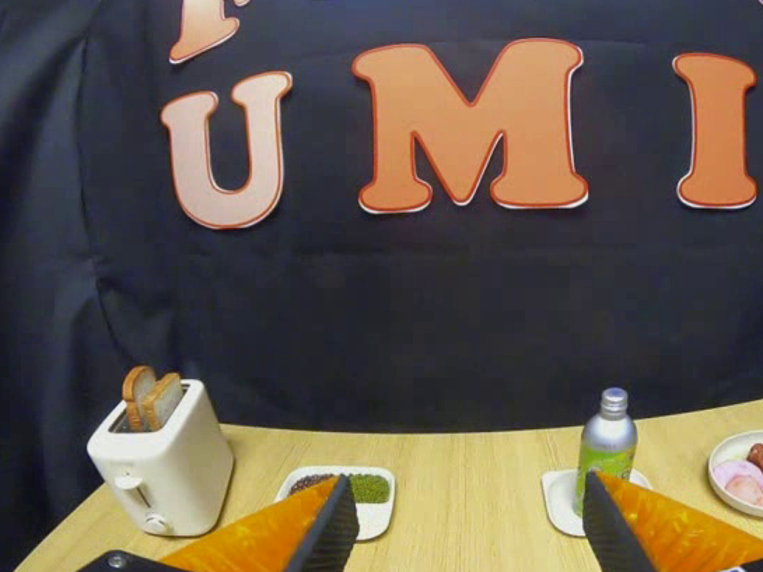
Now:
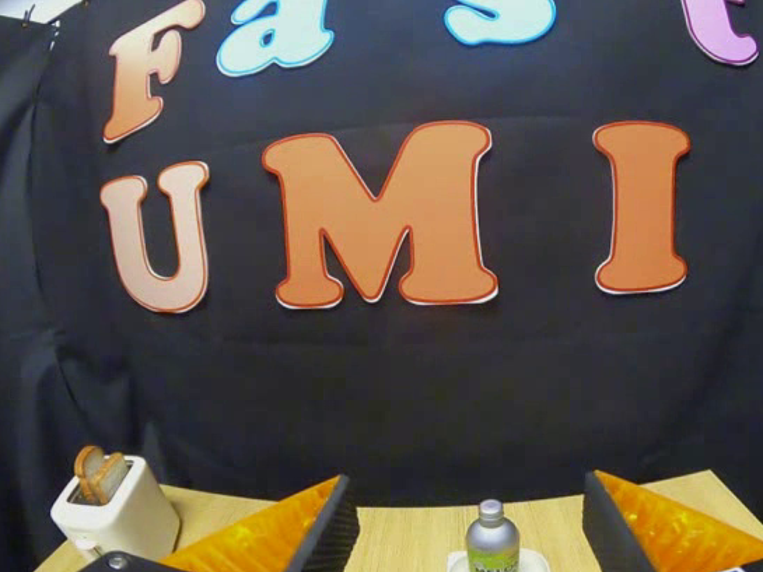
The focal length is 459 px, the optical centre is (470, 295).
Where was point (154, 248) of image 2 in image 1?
[221, 161]
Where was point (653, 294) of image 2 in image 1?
[728, 211]
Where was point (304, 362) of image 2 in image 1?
[382, 275]
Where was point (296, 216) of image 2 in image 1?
[386, 119]
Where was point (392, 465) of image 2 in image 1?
[466, 386]
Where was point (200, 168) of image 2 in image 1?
[283, 77]
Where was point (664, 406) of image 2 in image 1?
[735, 327]
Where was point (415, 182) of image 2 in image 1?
[509, 90]
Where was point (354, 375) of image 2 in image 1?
[436, 287]
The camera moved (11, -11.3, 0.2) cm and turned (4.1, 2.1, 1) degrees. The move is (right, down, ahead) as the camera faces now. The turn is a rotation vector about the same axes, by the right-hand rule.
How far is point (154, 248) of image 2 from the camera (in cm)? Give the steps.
In image 1: (221, 161)
Lens distortion: too large to triangulate
Depth: about 69.9 cm
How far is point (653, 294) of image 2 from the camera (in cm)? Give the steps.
In image 1: (728, 211)
Lens distortion: too large to triangulate
Depth: about 69.2 cm
